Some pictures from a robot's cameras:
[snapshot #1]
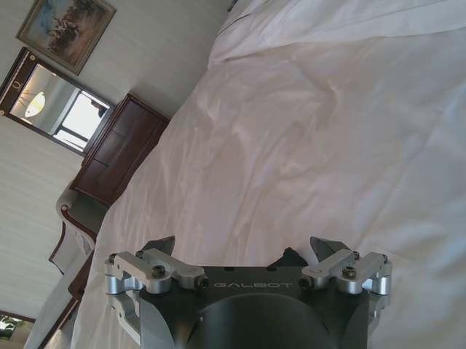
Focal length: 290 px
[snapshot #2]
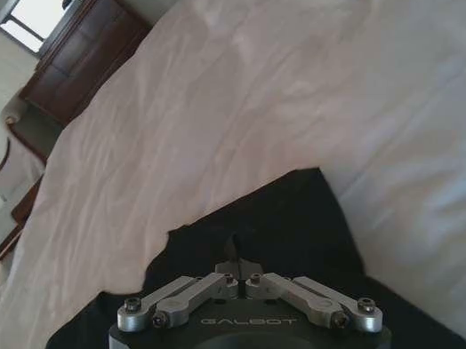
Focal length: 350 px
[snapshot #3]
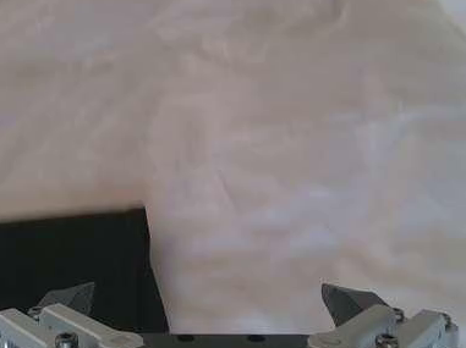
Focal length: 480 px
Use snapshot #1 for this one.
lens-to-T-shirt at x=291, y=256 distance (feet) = 1.2
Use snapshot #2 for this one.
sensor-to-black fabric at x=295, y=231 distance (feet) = 1.0
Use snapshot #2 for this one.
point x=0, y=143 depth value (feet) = 10.7
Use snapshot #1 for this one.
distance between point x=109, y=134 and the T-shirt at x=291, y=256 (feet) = 9.1
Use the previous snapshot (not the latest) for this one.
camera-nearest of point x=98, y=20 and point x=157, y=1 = point x=98, y=20
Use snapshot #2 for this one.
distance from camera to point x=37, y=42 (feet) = 9.7
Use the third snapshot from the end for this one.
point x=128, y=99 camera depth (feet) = 9.0
